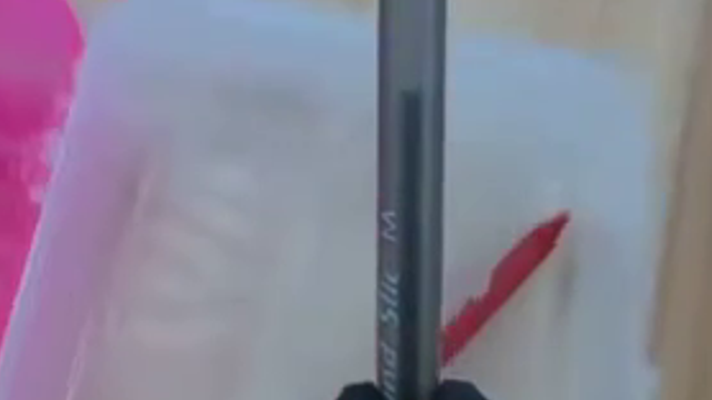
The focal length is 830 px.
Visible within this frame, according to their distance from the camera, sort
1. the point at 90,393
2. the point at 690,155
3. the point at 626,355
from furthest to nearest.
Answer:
the point at 690,155 → the point at 626,355 → the point at 90,393

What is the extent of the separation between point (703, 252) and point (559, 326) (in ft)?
0.16

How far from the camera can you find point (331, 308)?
0.21 meters

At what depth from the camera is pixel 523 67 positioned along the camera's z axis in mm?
203

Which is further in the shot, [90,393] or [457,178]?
[457,178]

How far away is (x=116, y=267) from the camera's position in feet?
0.67

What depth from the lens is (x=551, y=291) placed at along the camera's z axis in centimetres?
21.5

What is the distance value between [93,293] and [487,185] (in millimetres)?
106

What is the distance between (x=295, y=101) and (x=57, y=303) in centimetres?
8.2

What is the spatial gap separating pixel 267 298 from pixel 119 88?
0.06m

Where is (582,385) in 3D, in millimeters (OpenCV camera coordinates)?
(57, 47, 207)

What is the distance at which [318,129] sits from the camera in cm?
22.6

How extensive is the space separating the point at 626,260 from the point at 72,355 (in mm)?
144

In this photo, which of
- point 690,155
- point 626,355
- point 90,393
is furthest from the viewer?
point 690,155

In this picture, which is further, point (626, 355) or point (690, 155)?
point (690, 155)

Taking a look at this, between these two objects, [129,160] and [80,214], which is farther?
[129,160]

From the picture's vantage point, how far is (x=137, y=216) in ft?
0.69

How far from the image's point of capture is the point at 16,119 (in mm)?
222

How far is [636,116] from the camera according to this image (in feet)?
0.79

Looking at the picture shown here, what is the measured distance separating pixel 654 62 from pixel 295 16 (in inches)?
4.44

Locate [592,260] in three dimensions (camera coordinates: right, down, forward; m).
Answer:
(0.063, 0.016, 0.222)

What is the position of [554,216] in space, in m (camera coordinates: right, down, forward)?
(0.053, 0.005, 0.223)

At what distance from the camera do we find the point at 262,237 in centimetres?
21.4
